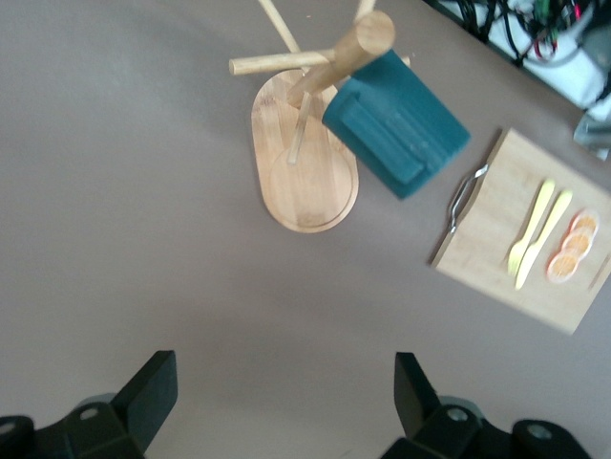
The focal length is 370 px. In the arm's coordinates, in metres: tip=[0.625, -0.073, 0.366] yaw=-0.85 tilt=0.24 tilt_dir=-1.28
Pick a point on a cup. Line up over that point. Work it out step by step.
Cup: pixel (395, 122)
Going straight down, the gripper lands at: (244, 231)
Gap right in the image ≈ 0.097 m
Gap up in the image ≈ 0.120 m
Image right, in the arm's axes = (cos(yaw), sin(yaw)) = (cos(-0.85), sin(-0.85)) = (0.660, -0.751)
Image up, in the arm's axes = (-sin(yaw), cos(yaw)) = (0.751, 0.660)
Move = gap right × image right + gap up × image up = 0.097 × (0.660, -0.751) + 0.120 × (0.751, 0.660) = (0.154, 0.006) m
New position = tip + move = (0.625, -0.073) + (0.154, 0.006) = (0.779, -0.067) m
Length of the move = √(0.154² + 0.006²) = 0.154 m
Lined up already (within 0.02 m)? 0.154 ≥ 0.02, so no
